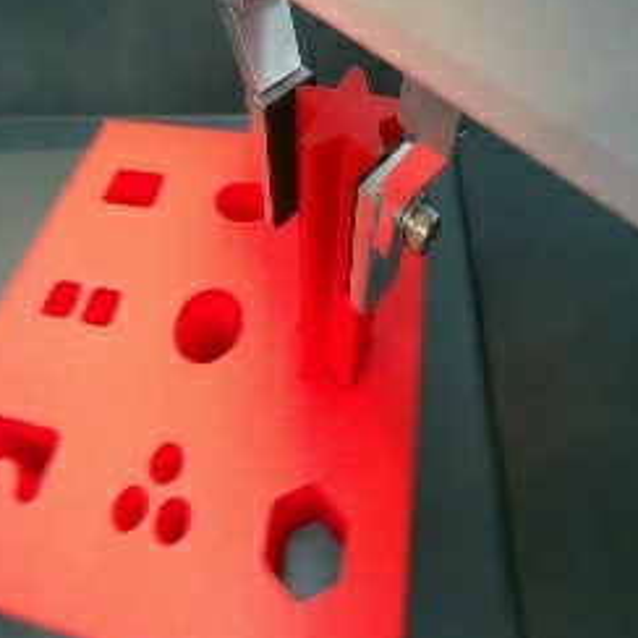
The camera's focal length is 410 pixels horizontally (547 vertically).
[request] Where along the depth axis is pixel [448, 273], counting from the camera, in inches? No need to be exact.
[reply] About 11 inches.
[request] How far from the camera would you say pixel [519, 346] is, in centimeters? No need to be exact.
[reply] About 24 centimeters.
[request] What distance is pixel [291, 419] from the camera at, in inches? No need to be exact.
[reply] About 7 inches.
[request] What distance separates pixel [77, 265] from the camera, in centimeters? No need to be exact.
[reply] About 23 centimeters.
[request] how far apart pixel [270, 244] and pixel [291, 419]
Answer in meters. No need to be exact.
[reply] About 0.08 meters.
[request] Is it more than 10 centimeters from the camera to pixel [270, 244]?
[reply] Yes.
